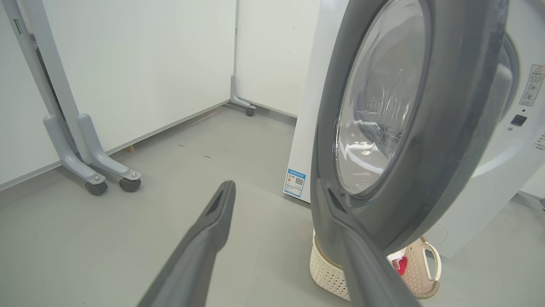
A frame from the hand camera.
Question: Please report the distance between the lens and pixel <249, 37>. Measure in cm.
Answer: Approximately 106.9 centimeters.

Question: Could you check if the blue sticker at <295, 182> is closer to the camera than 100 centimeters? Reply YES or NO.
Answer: YES

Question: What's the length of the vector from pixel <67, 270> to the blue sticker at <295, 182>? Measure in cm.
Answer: Around 59.8 centimeters, point to point.

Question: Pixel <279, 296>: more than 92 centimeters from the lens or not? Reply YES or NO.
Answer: NO

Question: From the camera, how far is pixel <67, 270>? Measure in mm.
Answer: It's 398 millimeters away.

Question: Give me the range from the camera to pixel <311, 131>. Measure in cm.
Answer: The depth is 58.1 centimeters.

